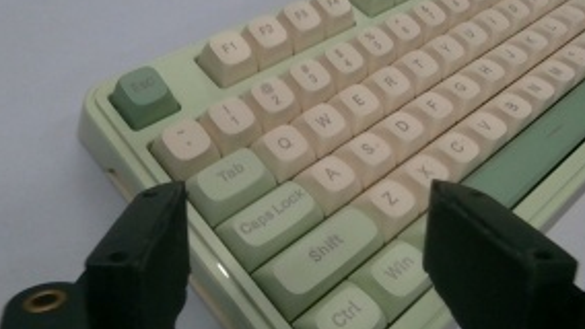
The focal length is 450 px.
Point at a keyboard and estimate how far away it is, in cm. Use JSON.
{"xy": [478, 68], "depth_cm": 19.2}
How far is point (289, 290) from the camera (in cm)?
12.7
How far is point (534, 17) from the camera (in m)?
0.224
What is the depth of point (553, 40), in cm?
21.1
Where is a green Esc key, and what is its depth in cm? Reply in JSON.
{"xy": [141, 99], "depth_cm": 15.4}
